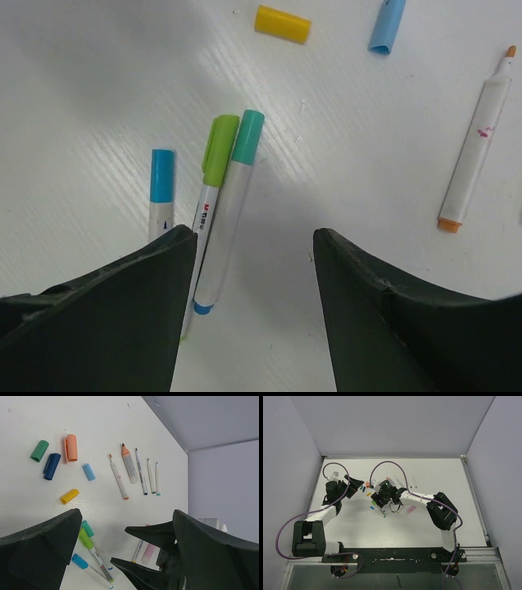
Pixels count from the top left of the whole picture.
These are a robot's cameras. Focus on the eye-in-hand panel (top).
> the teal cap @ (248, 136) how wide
about 12 mm
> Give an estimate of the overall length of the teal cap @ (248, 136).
about 30 mm
